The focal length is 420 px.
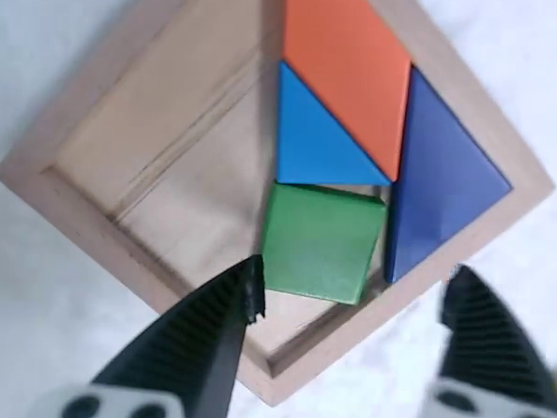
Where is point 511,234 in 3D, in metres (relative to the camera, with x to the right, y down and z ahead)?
(0.076, 0.008, 0.135)

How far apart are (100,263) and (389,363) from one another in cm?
10.6

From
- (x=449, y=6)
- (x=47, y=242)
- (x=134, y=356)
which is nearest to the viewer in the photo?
(x=134, y=356)

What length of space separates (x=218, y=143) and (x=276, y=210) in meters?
0.026

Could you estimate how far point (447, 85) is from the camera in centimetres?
11.3

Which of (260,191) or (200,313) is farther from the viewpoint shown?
(260,191)

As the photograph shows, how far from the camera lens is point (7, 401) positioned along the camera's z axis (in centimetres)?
15.9

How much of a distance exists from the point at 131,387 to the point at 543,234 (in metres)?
0.129

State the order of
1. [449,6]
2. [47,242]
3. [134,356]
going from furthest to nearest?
[47,242] → [449,6] → [134,356]

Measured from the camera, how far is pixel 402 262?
0.427 ft

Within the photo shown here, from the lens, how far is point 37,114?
12.4cm

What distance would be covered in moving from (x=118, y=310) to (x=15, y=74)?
0.079 meters

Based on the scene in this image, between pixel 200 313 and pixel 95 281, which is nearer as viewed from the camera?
pixel 200 313

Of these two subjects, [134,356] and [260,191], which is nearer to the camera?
[134,356]

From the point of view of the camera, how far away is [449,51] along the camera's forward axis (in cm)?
11.1

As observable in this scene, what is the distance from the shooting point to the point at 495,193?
122 millimetres

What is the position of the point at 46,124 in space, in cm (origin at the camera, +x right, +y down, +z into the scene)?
(-6.5, -2.4, 12.0)

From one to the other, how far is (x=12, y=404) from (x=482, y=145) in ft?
0.615

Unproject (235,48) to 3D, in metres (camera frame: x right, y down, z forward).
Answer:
(-0.012, -0.044, 0.116)

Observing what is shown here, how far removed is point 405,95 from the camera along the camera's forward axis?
0.113 meters

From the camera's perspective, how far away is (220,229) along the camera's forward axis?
13.4cm

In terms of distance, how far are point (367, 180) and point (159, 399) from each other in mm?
77

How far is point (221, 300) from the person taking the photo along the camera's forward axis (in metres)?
0.106
